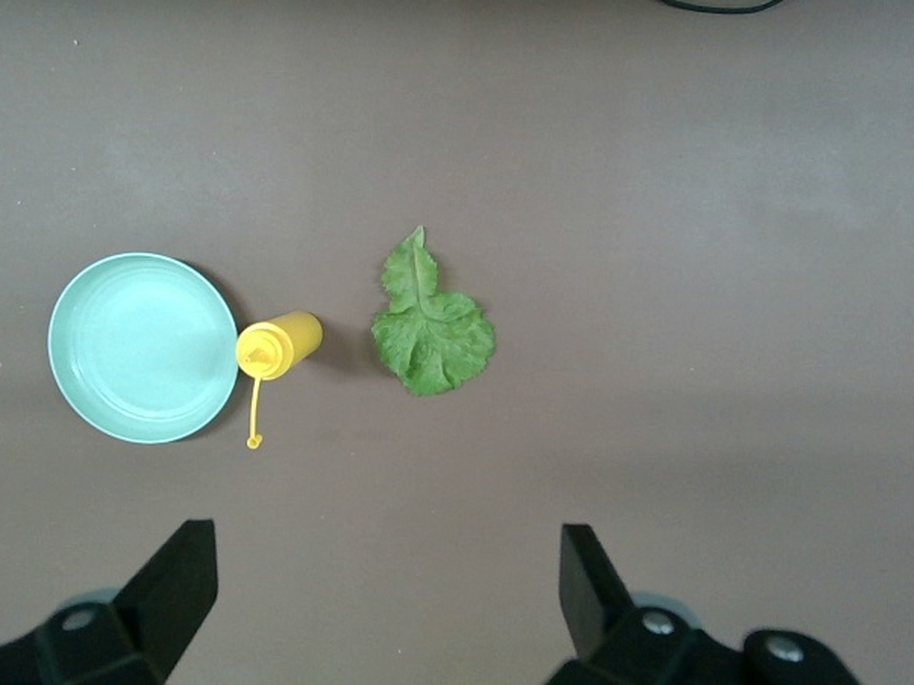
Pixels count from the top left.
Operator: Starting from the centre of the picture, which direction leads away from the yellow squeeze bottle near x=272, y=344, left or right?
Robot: right
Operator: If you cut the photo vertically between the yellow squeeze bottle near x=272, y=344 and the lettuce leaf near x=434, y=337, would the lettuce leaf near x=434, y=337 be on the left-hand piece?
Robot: no
